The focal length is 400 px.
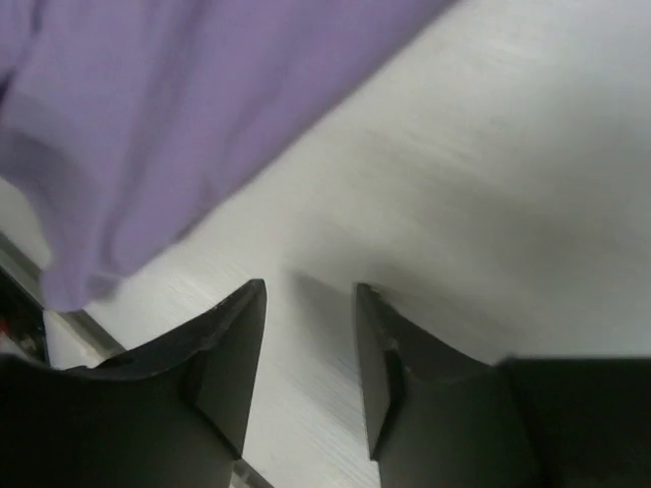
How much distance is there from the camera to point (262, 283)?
15.2 centimetres

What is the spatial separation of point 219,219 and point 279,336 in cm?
6.2

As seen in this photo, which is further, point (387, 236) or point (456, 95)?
point (387, 236)

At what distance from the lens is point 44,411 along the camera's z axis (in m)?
0.037

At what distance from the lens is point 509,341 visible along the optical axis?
12.5 cm

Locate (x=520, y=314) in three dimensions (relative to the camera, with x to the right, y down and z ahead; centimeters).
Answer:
(5.9, 2.0, 12.0)

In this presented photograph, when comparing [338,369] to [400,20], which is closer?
[400,20]

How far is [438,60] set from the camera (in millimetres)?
110

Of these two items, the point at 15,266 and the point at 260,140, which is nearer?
the point at 260,140

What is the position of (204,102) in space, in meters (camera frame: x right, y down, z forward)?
(-0.051, -0.063, 0.168)

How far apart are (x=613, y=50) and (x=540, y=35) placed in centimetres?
1.6

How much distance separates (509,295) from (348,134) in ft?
0.238

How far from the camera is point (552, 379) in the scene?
3.3 centimetres

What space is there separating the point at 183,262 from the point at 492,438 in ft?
0.668

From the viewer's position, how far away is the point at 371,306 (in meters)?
0.118

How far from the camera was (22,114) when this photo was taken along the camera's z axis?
0.261m

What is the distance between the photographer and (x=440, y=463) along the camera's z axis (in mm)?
52
